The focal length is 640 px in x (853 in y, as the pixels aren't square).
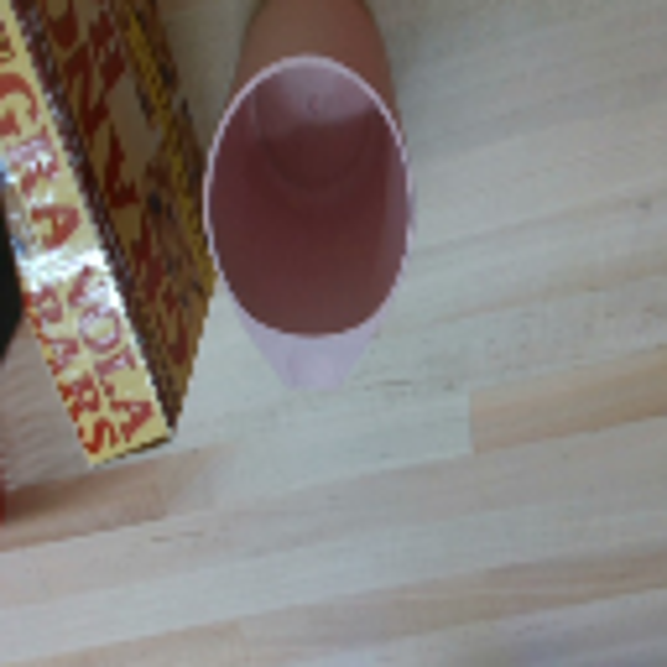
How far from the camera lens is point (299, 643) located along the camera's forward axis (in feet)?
1.450

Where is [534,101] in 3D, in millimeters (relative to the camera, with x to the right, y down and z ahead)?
(96, -83, 310)

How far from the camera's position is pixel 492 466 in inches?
15.29

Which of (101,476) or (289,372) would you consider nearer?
(289,372)

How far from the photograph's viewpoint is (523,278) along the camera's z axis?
344mm

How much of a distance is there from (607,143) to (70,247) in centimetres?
24.9

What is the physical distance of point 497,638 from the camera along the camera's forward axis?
0.442 m

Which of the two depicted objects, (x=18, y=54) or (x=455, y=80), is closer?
(x=18, y=54)

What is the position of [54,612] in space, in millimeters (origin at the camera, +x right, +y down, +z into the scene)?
(-185, 139, 430)

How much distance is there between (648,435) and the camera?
14.98 inches

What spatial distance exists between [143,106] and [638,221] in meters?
0.244

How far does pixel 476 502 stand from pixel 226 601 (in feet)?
0.560

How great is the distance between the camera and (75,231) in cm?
20.2

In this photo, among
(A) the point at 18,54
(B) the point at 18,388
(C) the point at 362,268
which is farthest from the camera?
(B) the point at 18,388

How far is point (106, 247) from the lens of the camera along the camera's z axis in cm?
20.6

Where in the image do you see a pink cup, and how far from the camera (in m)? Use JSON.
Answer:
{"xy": [310, 221], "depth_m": 0.304}

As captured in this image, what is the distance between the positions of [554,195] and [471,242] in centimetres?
4.4

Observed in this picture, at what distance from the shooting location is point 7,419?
374mm
